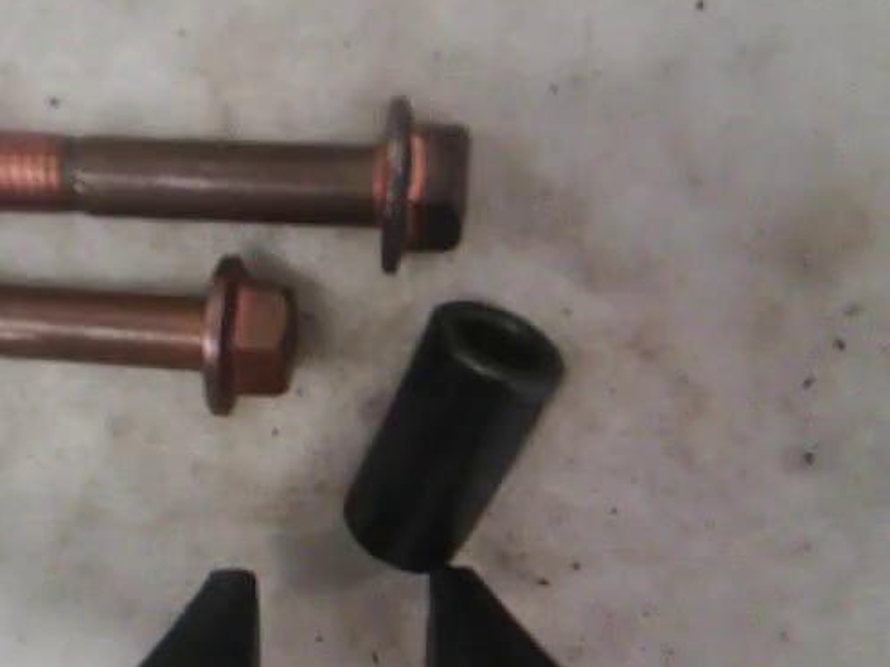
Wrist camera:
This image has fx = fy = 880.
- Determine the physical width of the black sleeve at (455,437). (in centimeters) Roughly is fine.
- 2 cm
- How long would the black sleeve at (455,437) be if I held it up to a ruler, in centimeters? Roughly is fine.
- 4 cm
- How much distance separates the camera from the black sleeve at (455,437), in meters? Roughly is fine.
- 0.12 m
